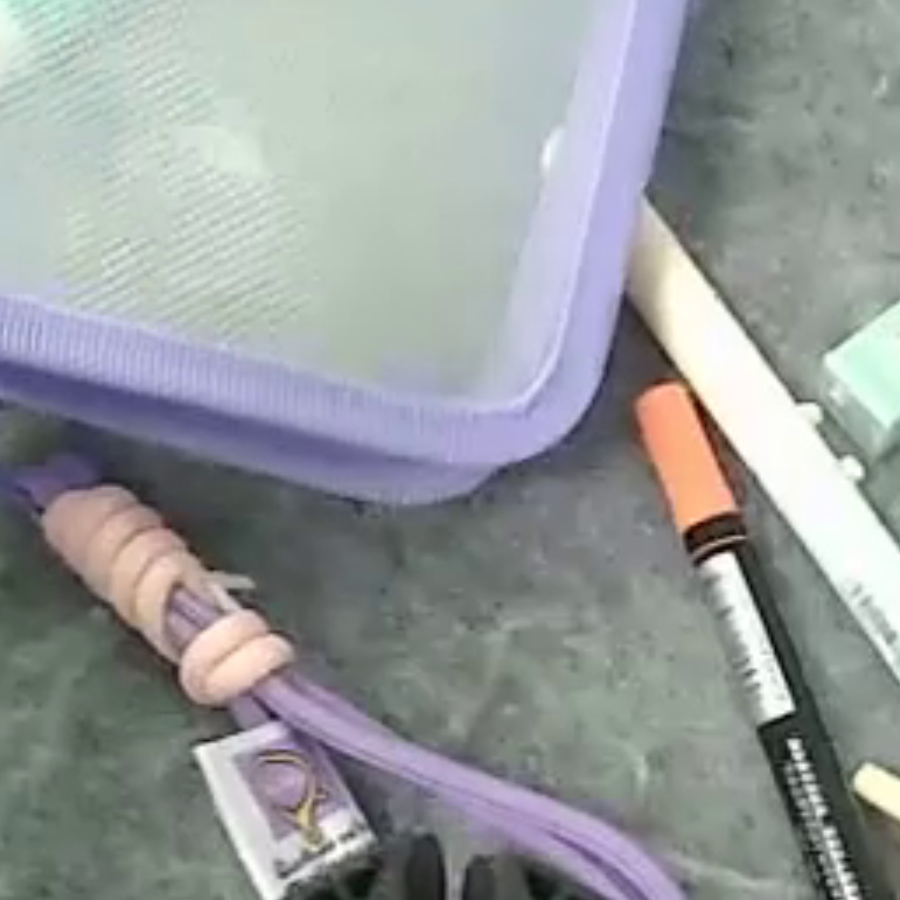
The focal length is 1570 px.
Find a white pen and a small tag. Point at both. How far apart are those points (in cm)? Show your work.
White pen: at (702, 334), depth ~ 26.9 cm
Small tag: at (295, 824), depth ~ 25.1 cm
Gap across the image ~ 10.5 cm
Depth gap = 26.9 - 25.1 = 1.8 cm
Distance = sqrt(gap across the image**2 + depth gap**2) = sqrt(10.5**2 + 1.8**2) = 10.7 cm
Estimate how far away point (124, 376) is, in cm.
23.6
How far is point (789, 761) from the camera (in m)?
0.248
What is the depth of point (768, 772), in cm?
25.4
